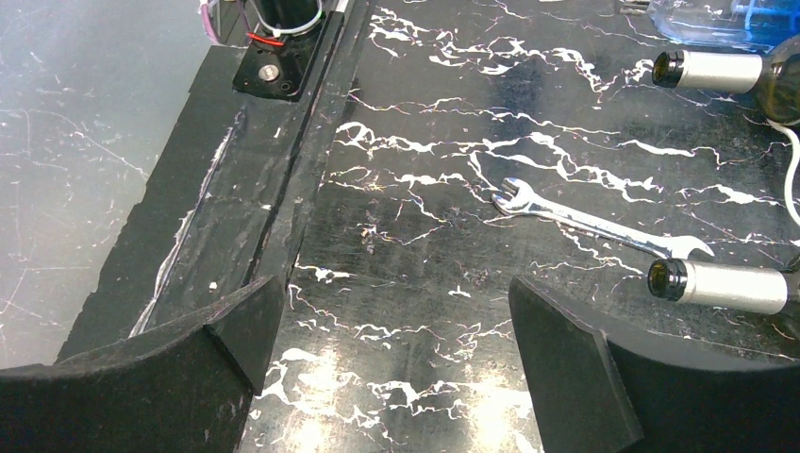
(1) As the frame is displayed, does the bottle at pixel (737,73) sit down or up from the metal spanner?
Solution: Up.
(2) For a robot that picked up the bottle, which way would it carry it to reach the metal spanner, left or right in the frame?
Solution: Left.
